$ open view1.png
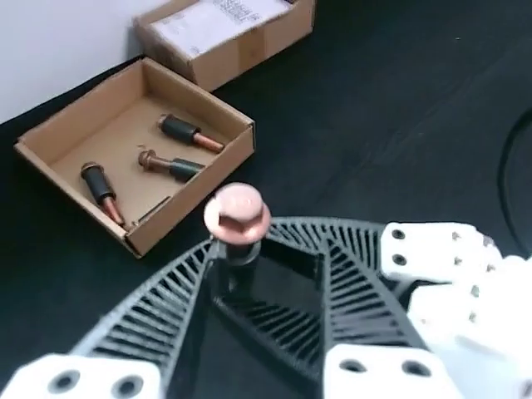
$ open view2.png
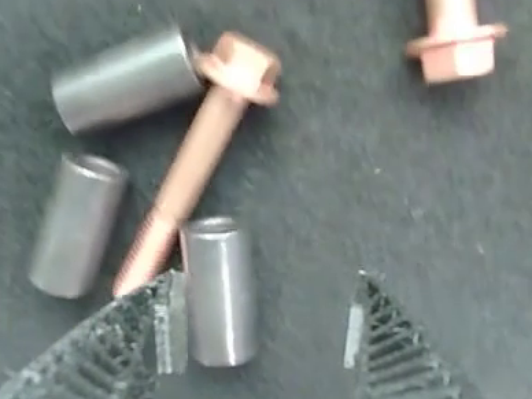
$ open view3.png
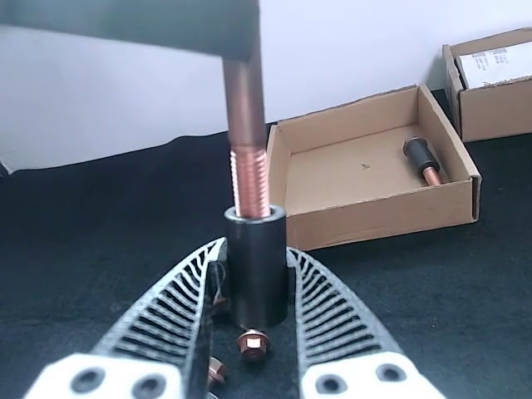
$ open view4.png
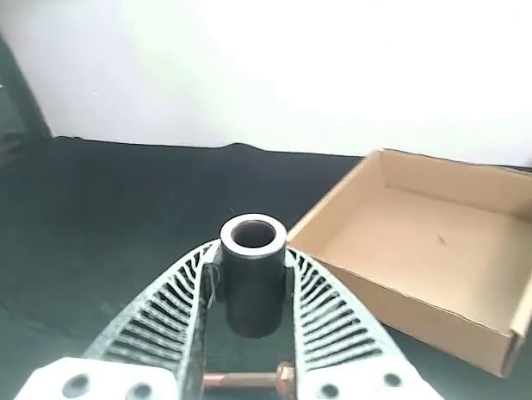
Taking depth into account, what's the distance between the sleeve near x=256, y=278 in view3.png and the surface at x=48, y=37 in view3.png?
53.7 cm
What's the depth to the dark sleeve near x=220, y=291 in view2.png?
Around 17.3 cm.
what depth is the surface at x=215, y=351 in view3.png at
It's 26.7 cm away.
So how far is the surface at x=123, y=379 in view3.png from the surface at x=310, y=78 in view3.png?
About 42.9 cm.
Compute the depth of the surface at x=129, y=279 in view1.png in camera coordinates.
I'd estimate 29.2 cm.
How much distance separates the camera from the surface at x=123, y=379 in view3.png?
It's roughly 7.3 cm from the lens.
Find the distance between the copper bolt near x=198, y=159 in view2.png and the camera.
Approximately 16.2 cm.
